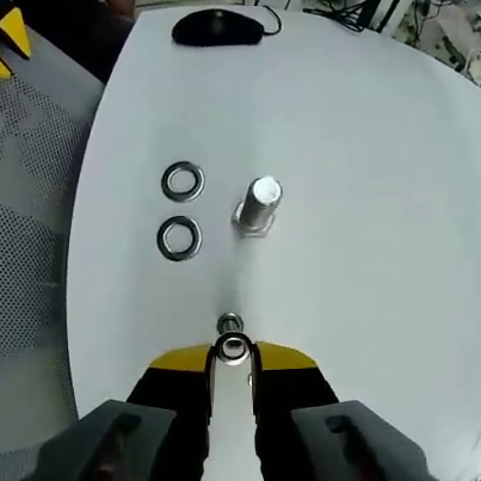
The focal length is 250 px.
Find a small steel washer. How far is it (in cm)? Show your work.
Location: (176, 256)
Endpoints: (156, 238), (201, 238)
Apparent span = 201 - 156 = 45 px
Actual span: about 3.5 cm
Depth = focal length * actual span / apparent span = 250 * 3.5 / 45 = 19.4 cm
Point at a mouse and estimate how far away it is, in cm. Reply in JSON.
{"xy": [213, 26], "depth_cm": 21.9}
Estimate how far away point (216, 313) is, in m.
0.184
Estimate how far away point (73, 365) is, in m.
0.173
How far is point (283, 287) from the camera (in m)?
0.187
